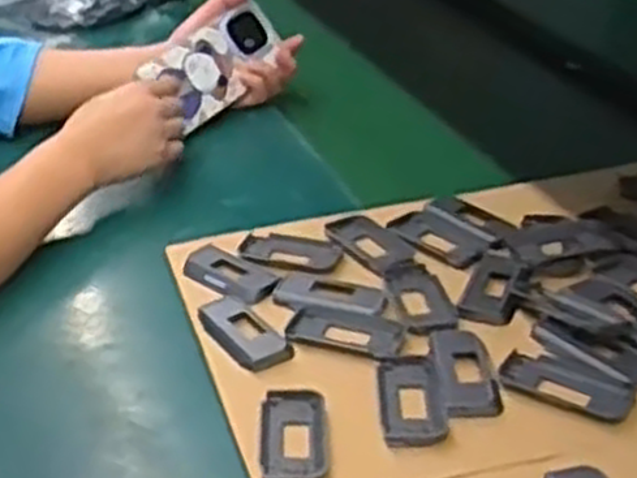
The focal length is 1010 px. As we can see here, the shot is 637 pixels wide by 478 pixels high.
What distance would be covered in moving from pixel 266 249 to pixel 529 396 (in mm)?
236

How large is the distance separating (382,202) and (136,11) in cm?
56.7

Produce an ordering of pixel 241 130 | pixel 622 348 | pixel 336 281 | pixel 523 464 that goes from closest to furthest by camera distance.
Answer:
pixel 523 464 < pixel 622 348 < pixel 336 281 < pixel 241 130

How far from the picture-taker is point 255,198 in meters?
0.860

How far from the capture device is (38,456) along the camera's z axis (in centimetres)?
59.4

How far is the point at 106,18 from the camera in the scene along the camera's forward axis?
4.023 ft

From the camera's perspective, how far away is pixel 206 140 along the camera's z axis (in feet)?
3.182

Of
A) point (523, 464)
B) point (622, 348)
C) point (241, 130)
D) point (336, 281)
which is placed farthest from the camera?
point (241, 130)

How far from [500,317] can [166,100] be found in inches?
13.55

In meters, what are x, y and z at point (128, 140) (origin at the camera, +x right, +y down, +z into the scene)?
(-0.157, -0.082, 0.822)

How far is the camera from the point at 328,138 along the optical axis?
3.061 feet

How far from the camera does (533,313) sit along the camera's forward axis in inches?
26.65

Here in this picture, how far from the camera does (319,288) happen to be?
70.3cm

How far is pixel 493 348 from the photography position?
2.113ft

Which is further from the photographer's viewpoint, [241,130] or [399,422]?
[241,130]

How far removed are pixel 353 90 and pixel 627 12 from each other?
29.24 inches

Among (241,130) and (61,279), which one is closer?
(61,279)

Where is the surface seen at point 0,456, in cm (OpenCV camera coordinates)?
(-19.3, 13.3, 59.4)

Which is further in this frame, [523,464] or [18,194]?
[18,194]

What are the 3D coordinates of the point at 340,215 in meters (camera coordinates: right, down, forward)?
(0.016, -0.018, 0.791)

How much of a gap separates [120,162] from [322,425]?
34.0 centimetres

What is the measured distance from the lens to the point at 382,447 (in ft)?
1.861

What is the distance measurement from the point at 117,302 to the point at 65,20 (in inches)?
23.97
